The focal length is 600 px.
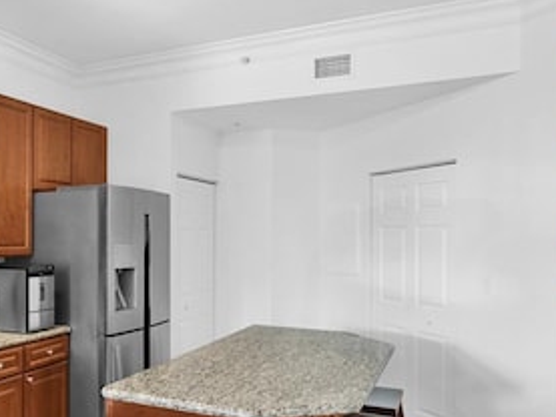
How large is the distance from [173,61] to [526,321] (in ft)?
9.81

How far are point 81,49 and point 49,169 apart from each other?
42.0 inches

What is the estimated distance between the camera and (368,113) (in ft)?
16.5

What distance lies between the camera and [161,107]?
4.71 meters

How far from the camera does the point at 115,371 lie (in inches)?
147

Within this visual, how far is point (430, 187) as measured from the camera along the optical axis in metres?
4.75

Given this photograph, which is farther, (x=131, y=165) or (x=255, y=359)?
(x=131, y=165)

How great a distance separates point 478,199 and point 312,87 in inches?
51.9

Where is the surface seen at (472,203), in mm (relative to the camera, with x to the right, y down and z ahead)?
(1222, -26, 4408)

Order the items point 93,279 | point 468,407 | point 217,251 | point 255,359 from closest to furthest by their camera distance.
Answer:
1. point 255,359
2. point 93,279
3. point 468,407
4. point 217,251

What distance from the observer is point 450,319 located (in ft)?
14.9

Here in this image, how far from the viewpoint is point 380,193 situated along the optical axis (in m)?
5.17

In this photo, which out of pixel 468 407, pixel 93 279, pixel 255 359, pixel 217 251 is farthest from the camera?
pixel 217 251

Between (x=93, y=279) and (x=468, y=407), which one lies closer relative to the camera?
(x=93, y=279)

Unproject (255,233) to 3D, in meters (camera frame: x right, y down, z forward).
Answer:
(-0.23, 0.22, 5.37)

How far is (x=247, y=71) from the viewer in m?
4.55

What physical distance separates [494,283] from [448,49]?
152cm

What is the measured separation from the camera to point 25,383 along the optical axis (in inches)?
130

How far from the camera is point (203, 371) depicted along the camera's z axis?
252 centimetres

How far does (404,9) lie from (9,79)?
2.73m

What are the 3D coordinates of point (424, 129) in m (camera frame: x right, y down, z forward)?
(0.99, -0.57, 4.75)

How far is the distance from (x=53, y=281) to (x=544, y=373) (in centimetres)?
298

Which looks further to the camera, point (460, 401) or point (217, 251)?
point (217, 251)
